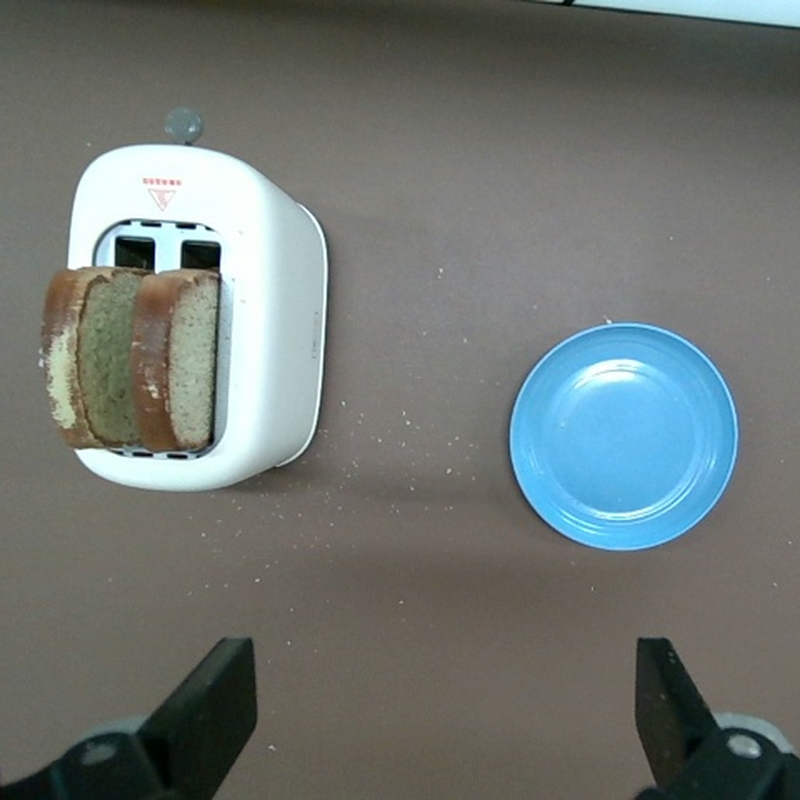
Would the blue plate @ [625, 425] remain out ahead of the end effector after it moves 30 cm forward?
Yes.
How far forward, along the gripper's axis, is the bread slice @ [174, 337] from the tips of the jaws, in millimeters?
185 mm.
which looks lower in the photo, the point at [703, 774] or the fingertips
The point at [703, 774].
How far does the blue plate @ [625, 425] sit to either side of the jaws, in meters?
Right by 0.131 m.
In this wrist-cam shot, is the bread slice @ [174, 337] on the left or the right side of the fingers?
Left.
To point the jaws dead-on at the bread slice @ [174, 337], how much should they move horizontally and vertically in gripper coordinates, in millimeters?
Left by 157 mm and up by 83 mm.
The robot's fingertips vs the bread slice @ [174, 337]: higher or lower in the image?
Lower.
